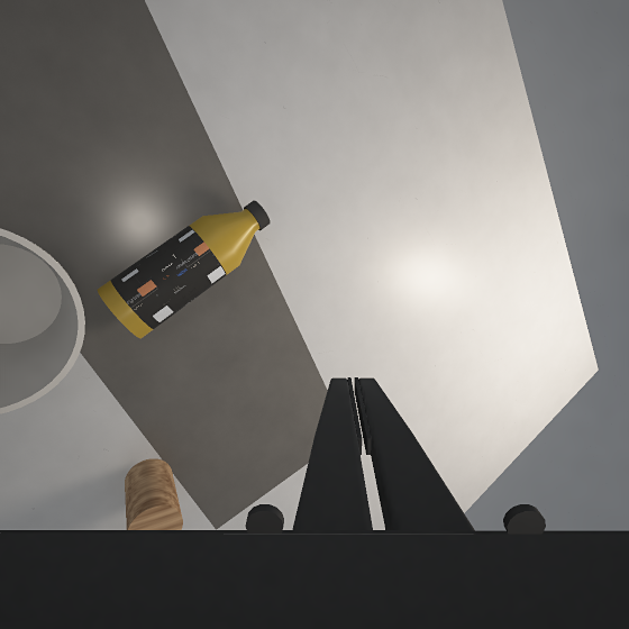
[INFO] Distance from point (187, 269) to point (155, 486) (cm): 24
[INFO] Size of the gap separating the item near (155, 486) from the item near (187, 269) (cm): 16
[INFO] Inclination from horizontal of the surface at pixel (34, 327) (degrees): 1
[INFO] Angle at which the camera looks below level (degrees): 60
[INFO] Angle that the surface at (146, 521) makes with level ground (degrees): 0
